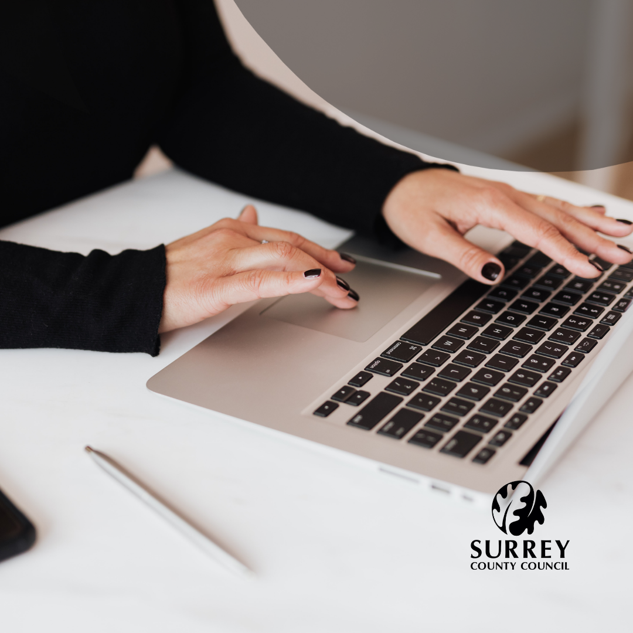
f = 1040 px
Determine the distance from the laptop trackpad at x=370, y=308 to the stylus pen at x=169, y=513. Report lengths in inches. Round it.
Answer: About 9 inches
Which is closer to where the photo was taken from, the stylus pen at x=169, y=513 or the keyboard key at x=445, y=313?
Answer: The stylus pen
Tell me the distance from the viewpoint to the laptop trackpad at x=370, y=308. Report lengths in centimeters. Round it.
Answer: About 72 centimeters
